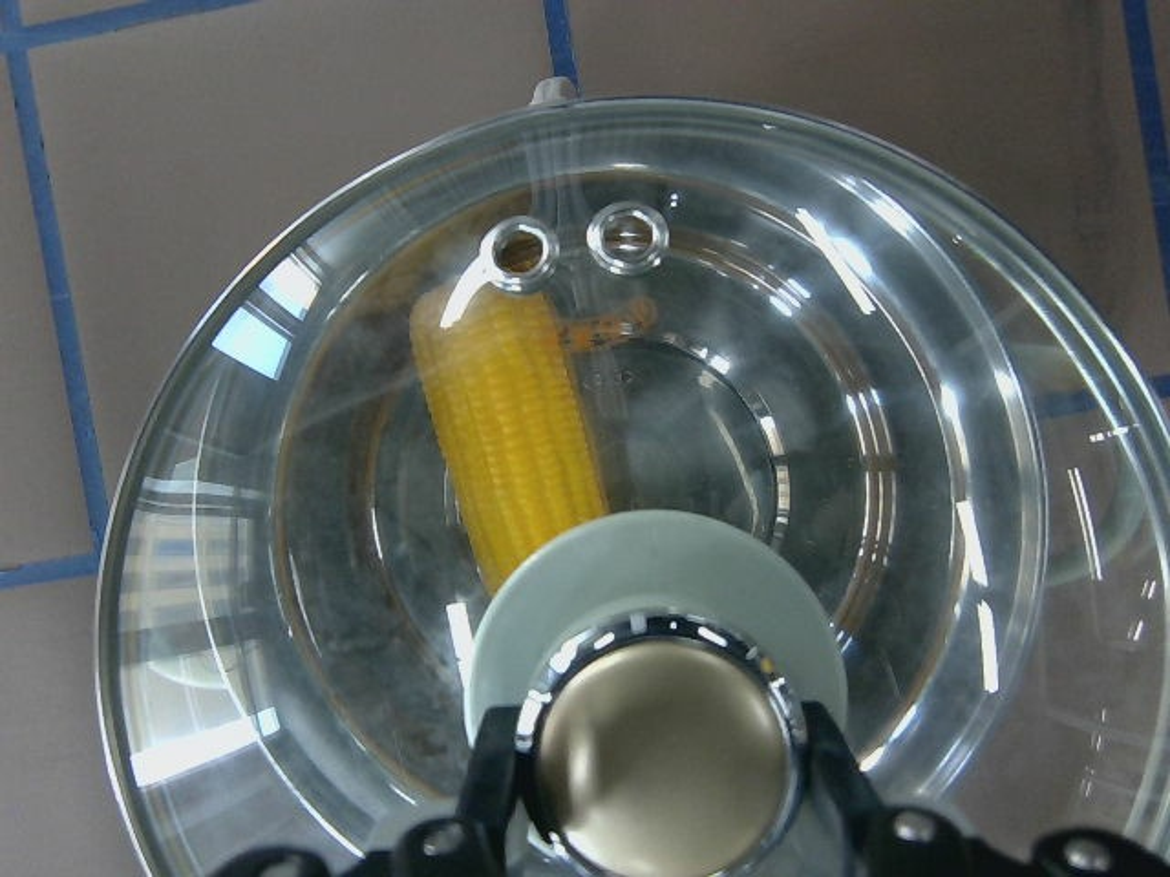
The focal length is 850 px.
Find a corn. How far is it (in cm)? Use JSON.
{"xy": [494, 369], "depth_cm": 25.9}
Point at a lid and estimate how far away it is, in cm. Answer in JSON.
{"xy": [574, 315], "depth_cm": 25.9}
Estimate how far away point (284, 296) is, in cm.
20.5
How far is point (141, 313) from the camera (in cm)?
37.6
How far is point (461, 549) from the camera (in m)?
0.270
